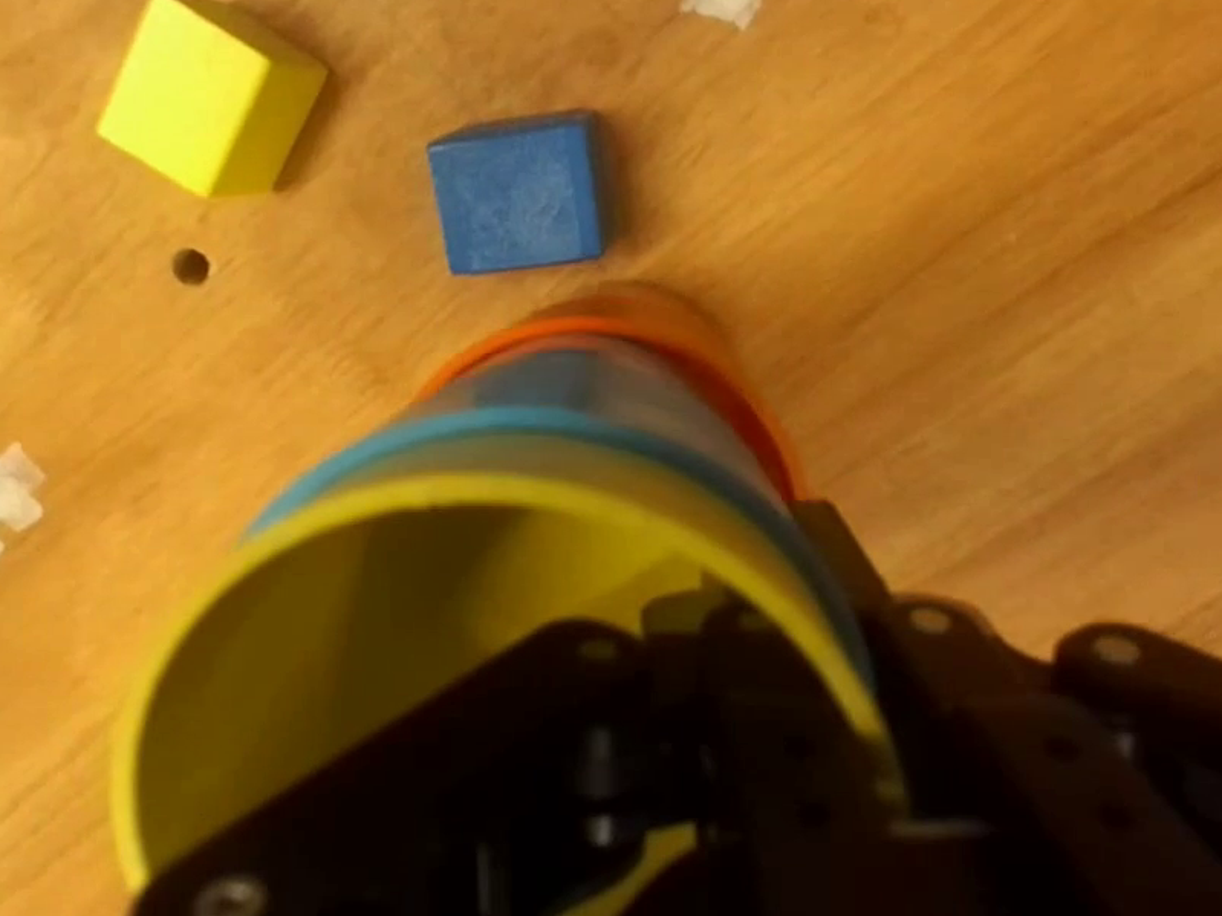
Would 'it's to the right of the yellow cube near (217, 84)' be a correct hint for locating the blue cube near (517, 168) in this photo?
yes
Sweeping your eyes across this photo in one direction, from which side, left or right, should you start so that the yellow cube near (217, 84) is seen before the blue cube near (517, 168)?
left
